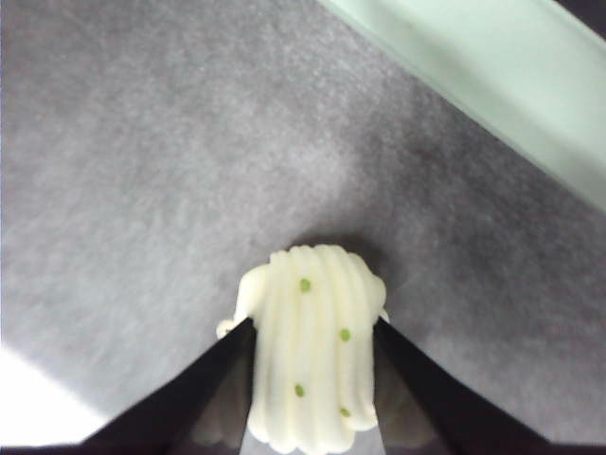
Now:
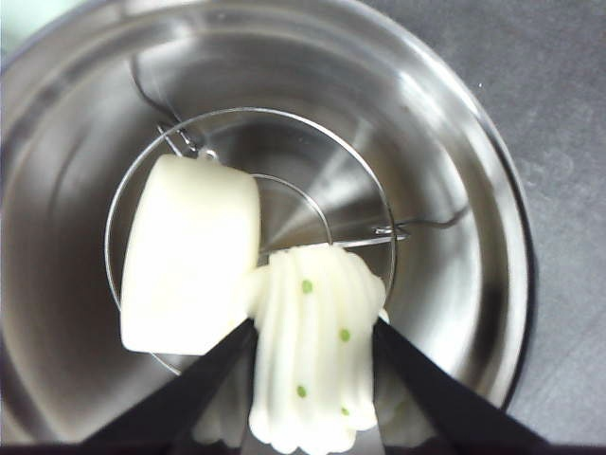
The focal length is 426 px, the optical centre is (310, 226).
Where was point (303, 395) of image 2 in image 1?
moved
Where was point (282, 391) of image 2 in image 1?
moved
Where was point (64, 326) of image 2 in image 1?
out of view
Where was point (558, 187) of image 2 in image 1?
out of view
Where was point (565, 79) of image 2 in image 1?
out of view
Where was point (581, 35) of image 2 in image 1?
out of view
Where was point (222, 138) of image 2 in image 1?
out of view
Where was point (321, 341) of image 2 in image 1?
moved
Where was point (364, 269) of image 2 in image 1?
moved
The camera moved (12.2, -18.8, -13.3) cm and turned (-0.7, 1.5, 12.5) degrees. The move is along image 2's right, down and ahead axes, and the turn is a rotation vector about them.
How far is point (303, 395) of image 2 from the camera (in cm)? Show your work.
In image 1: it moved, so can't triangulate
Depth ≈ 10.4 cm
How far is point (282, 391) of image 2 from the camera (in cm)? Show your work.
In image 1: it moved, so can't triangulate
Depth ≈ 10.4 cm
